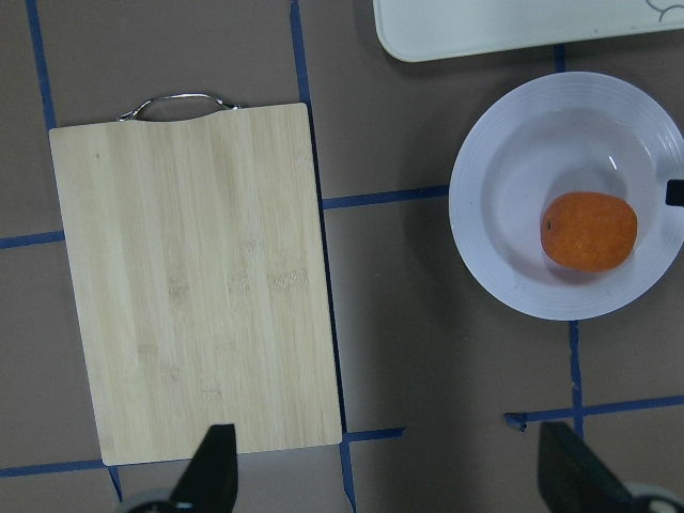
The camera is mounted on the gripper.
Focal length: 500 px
Give me the fingertip distance to the round plate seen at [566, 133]. 39.5 centimetres
Figure out the distance from the fingertips to the orange. 32.9 centimetres
